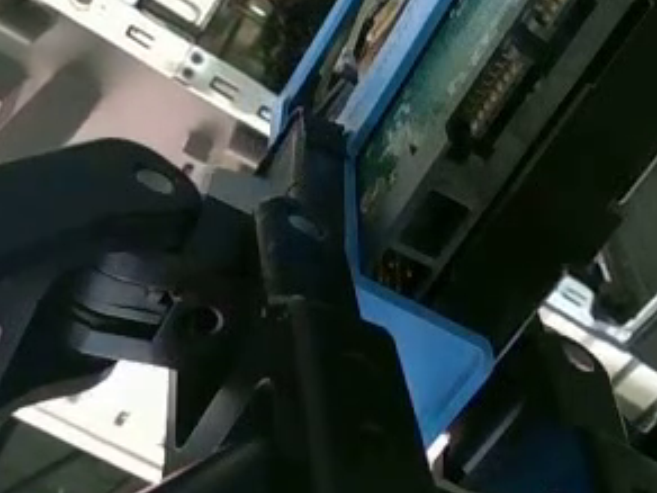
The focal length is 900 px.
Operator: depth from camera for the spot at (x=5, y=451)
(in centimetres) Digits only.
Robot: 172.0
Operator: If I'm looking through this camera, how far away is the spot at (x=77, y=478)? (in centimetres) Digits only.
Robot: 182.1
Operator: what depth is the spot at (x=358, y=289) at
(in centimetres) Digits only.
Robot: 12.1
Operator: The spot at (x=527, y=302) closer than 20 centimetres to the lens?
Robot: Yes.
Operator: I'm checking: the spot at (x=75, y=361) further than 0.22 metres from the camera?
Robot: No.
